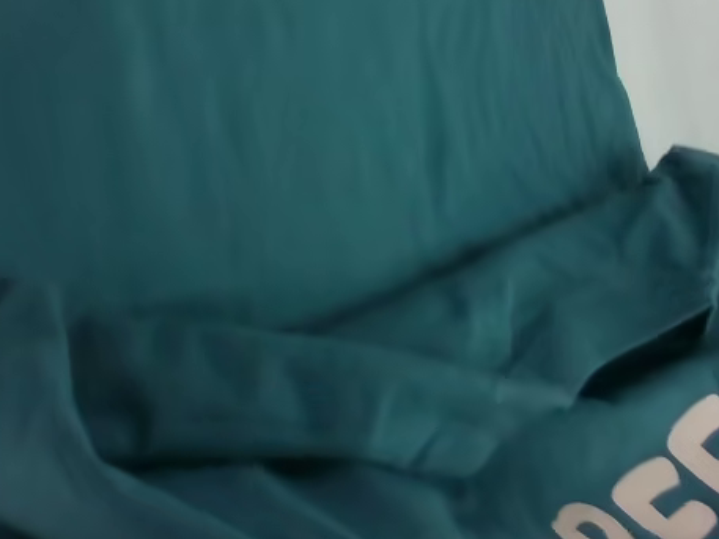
Measured from the camera, the closer of the spot at (98, 211) and the spot at (384, 197) is the spot at (98, 211).
Measured from the camera, the closer of the spot at (109, 263) and the spot at (408, 173) is the spot at (109, 263).
Measured from the camera, the closer of the spot at (707, 117) and the spot at (276, 333) is the spot at (276, 333).
The segment joining the spot at (384, 197) and the spot at (136, 153) has a length of 13.2 centimeters.
The distance from the camera to the spot at (136, 153) comes out to 30.3 centimeters.
The real-world distance between the spot at (109, 263) and the spot at (98, 211) is approximately 1.6 centimeters.
